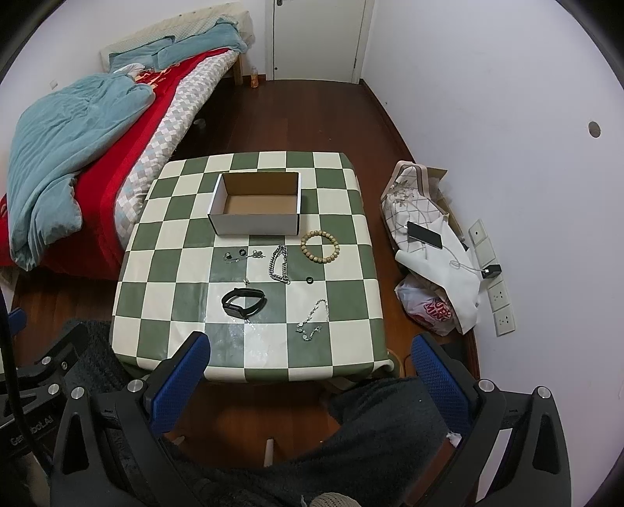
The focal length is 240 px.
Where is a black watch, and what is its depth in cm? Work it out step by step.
Position in the image: (233, 310)
Endpoints: (236, 288), (252, 315)
Apparent size = √((252 - 236)² + (315 - 288)²) = 31 px
Real size ≈ 5.7 cm
Distance = focal length × real size / apparent size = 240 × 5.7 / 31 = 44.1 cm
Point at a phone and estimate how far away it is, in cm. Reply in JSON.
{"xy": [419, 233], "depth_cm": 83.5}
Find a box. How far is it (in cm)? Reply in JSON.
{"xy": [250, 203], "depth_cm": 53.9}
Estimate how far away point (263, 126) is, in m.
1.431
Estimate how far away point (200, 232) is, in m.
0.497
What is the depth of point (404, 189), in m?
0.909
